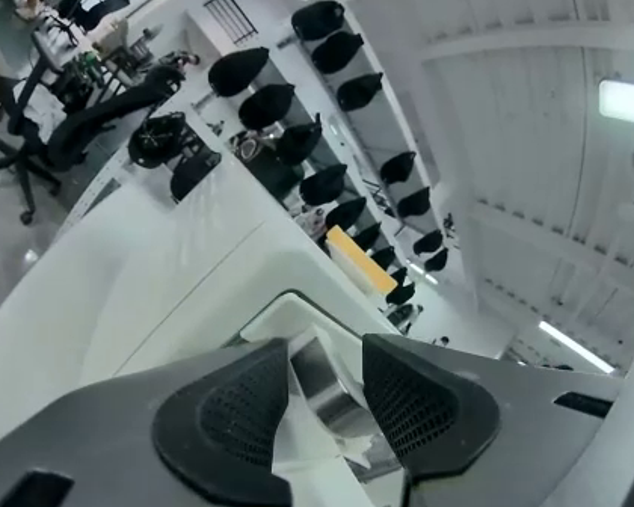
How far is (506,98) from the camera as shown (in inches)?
48.46

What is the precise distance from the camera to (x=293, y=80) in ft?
2.57

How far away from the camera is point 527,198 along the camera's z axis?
1.78 meters

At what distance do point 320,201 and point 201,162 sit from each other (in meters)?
0.56

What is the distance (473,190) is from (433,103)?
1276 mm

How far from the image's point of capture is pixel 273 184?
1.08m

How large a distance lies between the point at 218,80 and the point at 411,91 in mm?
1847

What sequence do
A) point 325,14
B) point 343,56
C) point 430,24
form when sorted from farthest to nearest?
point 430,24, point 343,56, point 325,14

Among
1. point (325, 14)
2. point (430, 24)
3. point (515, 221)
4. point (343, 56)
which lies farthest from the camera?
point (515, 221)

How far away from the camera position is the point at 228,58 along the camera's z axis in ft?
2.05

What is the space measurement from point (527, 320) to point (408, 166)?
12.782 feet

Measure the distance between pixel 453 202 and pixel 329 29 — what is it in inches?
88.97

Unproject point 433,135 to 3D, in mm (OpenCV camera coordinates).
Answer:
(1186, -1176, 1954)

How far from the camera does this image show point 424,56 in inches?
52.26

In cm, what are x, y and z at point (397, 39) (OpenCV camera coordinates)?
(67.3, -176.0, 135.4)

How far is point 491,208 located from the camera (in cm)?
231.3

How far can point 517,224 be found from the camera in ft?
6.67

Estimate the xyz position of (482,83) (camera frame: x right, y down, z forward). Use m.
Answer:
(1.354, -1.347, 1.295)

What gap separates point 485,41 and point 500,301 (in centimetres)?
400.9

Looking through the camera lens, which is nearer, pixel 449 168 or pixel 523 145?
pixel 523 145

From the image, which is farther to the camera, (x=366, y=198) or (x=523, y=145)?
(x=523, y=145)

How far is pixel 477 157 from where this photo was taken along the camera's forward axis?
77.63 inches

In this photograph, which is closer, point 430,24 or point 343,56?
point 343,56
